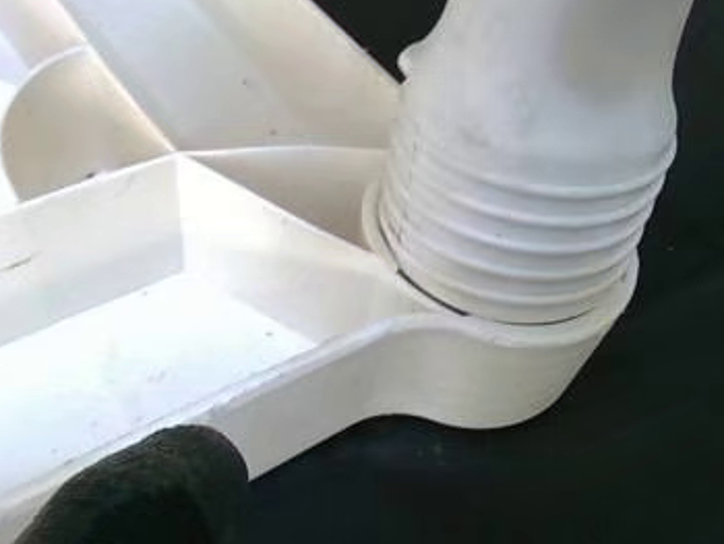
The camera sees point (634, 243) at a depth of 7.3 inches.
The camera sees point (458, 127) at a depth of 6.5 inches.
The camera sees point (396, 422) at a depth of 8.2 inches.
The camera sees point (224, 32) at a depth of 11.1 inches.
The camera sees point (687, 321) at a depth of 9.5 inches.
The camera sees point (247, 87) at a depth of 10.6 inches.
